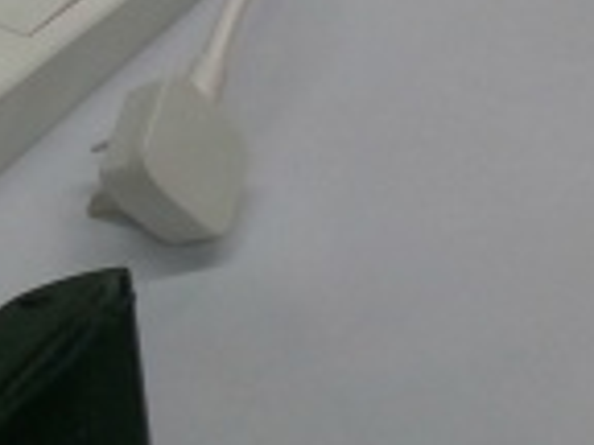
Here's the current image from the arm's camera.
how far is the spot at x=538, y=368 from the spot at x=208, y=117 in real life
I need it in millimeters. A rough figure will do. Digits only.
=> 113
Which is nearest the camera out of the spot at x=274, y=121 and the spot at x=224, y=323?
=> spot at x=224, y=323
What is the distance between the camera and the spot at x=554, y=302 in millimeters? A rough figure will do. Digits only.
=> 256
